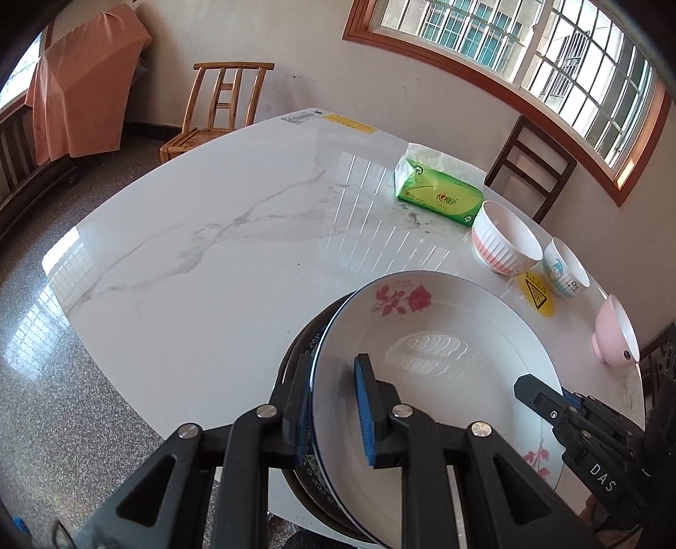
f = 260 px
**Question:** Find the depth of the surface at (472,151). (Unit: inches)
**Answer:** 34.9 inches

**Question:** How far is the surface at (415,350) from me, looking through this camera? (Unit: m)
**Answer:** 0.153 metres

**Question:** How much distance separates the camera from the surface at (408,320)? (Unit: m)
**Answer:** 0.156 metres

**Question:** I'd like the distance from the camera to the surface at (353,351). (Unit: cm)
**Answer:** 12.8 centimetres

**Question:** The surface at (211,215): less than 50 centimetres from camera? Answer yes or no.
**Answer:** yes

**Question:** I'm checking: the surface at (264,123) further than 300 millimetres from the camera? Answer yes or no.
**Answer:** yes

